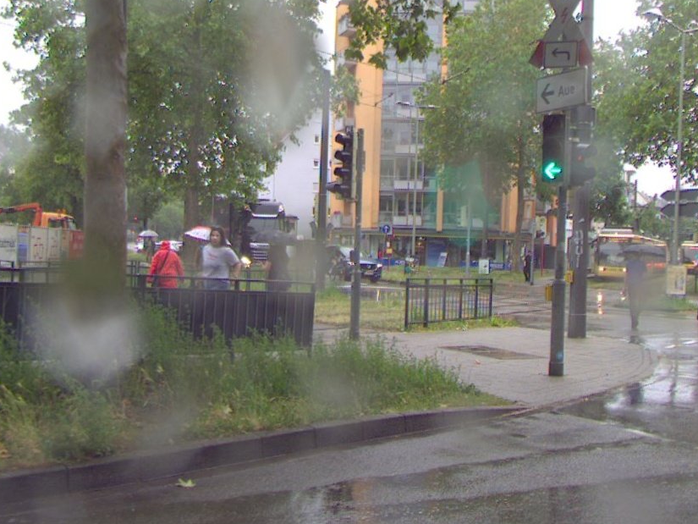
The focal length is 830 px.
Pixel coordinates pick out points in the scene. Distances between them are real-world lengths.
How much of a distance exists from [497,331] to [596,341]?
197 cm

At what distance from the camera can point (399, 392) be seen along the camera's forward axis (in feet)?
26.5

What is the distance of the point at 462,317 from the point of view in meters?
18.2

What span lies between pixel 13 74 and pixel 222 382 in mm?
21925

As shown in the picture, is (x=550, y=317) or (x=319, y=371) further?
(x=550, y=317)

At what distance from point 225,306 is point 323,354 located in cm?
166

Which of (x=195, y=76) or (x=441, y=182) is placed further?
(x=441, y=182)

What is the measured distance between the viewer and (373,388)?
8.00 meters

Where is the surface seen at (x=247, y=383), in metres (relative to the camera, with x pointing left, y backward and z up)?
(0.90, -7.27, -1.02)

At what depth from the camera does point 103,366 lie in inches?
254

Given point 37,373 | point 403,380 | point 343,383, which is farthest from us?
point 403,380

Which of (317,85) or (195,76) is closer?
(195,76)

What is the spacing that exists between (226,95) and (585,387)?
874 inches

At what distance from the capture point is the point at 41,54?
993 inches

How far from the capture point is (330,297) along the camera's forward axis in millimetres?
22086

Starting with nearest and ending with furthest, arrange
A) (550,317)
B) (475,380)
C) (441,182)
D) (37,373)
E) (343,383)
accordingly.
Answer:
(37,373)
(343,383)
(475,380)
(550,317)
(441,182)

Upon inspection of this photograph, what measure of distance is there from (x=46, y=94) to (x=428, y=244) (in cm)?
4506

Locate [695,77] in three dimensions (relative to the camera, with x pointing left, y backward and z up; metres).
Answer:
(-17.07, -43.24, 8.85)

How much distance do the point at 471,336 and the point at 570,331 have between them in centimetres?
273

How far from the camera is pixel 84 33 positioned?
6.65m

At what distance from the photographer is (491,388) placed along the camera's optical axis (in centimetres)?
912

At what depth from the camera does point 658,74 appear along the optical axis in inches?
1476

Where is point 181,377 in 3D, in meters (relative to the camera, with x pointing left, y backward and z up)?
(1.42, -6.91, -0.94)
